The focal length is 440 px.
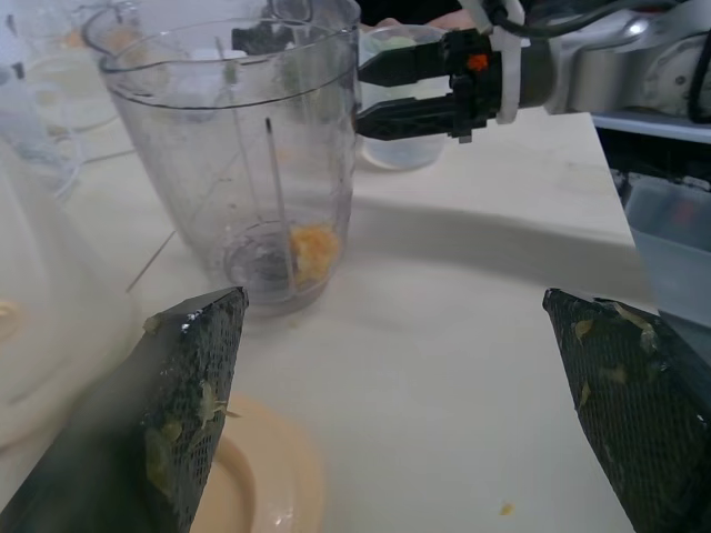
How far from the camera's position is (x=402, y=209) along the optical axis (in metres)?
0.387

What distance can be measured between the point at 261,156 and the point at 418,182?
0.801ft

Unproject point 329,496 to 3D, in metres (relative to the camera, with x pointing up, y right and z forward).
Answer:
(-0.115, -0.012, 0.218)

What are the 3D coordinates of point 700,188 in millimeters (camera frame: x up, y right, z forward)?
(200, 862, 1072)

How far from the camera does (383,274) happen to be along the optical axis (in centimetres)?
32.9

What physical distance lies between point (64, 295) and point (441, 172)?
33.0 centimetres

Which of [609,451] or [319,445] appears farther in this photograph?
[319,445]

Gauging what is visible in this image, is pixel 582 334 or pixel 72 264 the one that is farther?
pixel 72 264

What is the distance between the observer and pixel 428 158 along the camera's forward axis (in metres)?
0.442

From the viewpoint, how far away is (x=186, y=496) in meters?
0.064

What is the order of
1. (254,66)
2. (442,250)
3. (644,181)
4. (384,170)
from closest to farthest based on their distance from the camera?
(254,66), (442,250), (384,170), (644,181)

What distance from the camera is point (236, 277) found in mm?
258

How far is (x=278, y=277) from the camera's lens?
26.4 cm

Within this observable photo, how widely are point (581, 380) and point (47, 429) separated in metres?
0.282

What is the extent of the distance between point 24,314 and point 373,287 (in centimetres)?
20.7

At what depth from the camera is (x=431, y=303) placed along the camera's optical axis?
1.009 ft

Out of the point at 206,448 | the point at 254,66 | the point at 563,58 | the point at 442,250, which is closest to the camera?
the point at 206,448

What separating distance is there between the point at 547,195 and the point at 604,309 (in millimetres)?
355

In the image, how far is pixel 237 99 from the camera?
174 millimetres

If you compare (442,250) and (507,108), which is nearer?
(507,108)

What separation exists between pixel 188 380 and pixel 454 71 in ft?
0.905

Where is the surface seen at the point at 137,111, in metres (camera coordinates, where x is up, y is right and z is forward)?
(0.065, -0.089, 0.178)

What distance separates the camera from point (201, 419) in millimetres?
70
